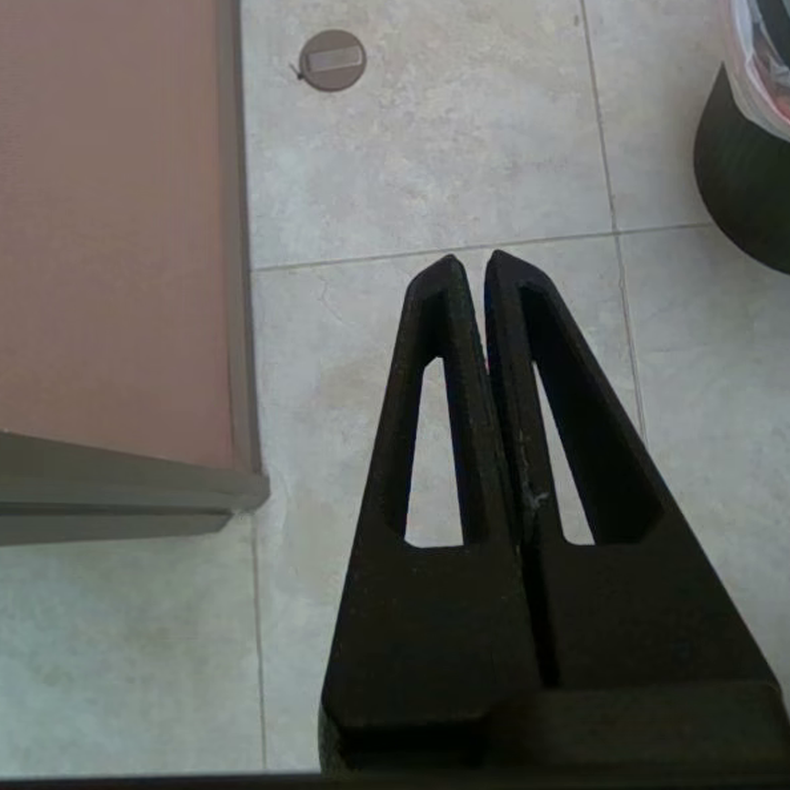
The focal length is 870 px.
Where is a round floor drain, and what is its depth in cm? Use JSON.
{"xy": [331, 56], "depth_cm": 76.6}
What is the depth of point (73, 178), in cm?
41.5
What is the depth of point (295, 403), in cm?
70.5
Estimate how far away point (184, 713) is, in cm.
66.3
